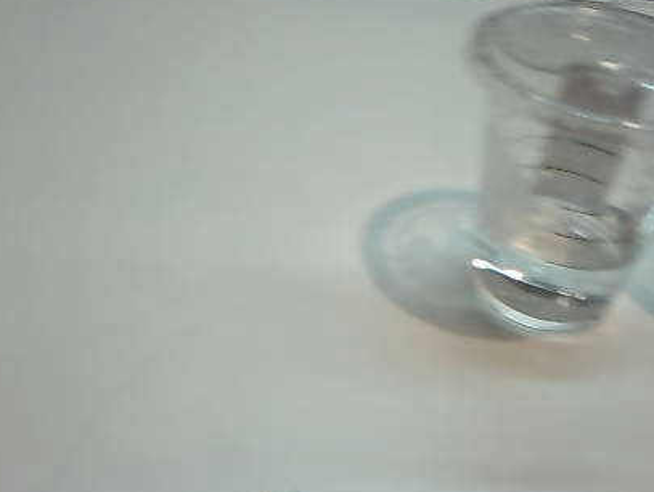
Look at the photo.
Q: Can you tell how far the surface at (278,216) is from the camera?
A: ~34.5 centimetres.
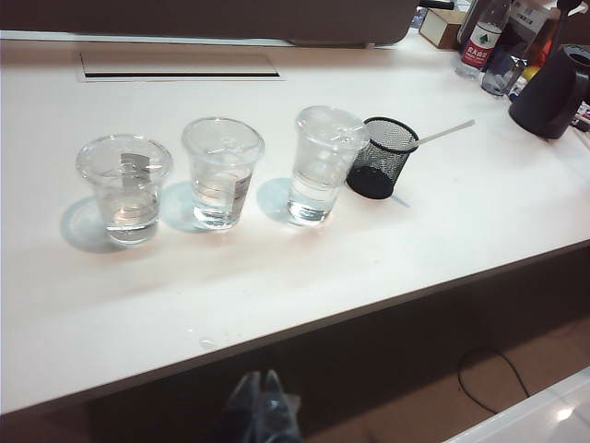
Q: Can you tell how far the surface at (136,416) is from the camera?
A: ~105.7 centimetres.
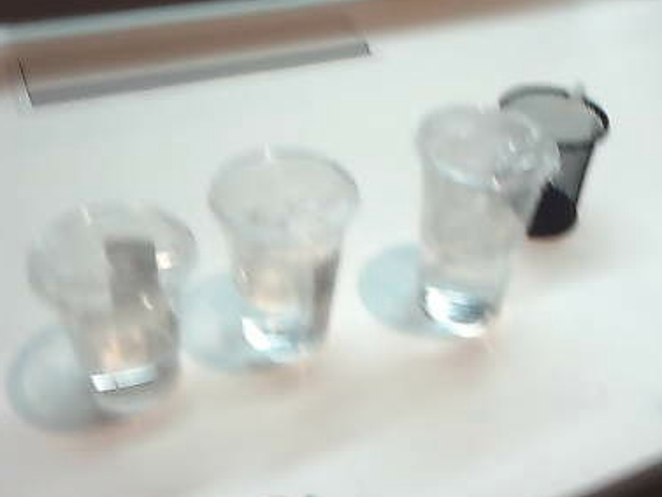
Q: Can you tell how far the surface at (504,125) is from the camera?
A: ~52.7 centimetres.
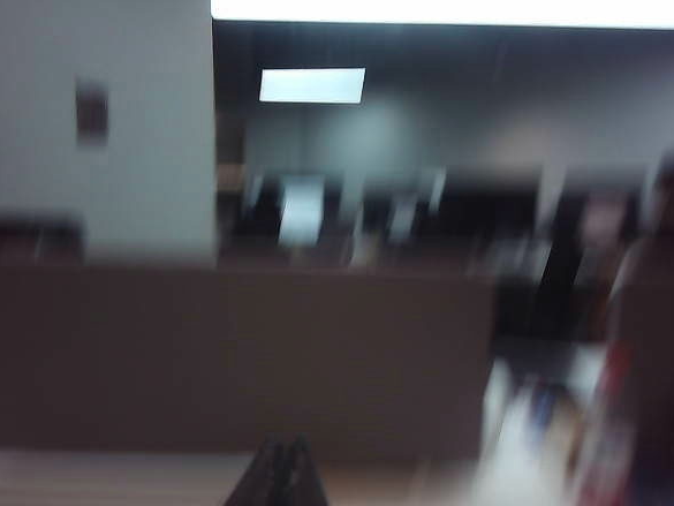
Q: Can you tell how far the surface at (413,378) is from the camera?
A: ~88.5 centimetres.
